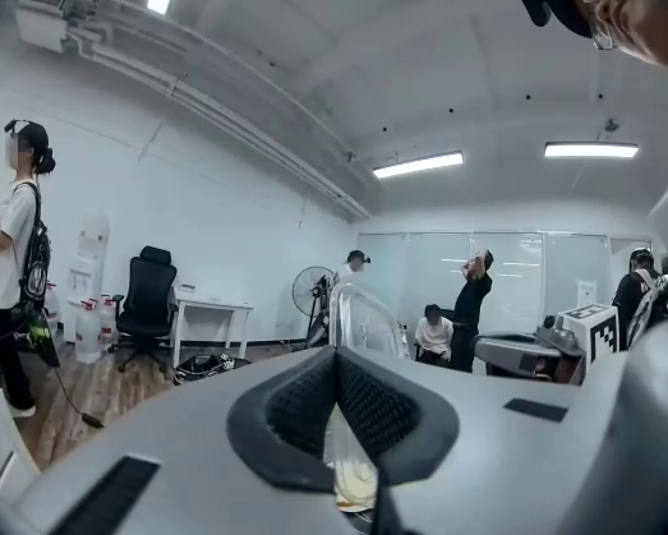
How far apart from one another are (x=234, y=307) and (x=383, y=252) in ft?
8.703

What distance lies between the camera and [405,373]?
77 millimetres

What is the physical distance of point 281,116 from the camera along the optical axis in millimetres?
2379

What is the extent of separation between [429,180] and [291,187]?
98.36 inches

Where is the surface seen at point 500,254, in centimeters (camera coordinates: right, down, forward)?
(242.0, -15.5, 231.2)

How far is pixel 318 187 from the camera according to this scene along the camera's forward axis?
292.1 centimetres

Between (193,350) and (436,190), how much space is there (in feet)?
14.495

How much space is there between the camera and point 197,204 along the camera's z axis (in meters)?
1.951

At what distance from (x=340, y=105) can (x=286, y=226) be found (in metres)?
2.051

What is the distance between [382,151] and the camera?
2.884m

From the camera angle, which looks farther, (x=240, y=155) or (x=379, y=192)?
(x=379, y=192)

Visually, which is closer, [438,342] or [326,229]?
[438,342]

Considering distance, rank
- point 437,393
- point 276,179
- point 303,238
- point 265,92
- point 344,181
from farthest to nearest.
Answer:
point 344,181
point 303,238
point 276,179
point 265,92
point 437,393

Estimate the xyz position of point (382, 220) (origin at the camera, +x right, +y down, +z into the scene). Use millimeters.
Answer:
(957, -926, 3658)

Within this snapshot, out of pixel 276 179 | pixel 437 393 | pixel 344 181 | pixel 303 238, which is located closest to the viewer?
pixel 437 393

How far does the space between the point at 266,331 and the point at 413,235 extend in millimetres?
2924

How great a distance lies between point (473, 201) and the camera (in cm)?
265.5

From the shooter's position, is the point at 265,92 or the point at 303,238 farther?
the point at 303,238

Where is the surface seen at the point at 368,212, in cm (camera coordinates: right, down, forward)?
(67.5, -106.9, 362.9)

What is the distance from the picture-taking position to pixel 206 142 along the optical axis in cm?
188.2

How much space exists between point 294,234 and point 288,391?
312.5 cm

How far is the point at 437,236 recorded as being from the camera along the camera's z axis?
295.3 centimetres

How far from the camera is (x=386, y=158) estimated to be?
10.175 ft
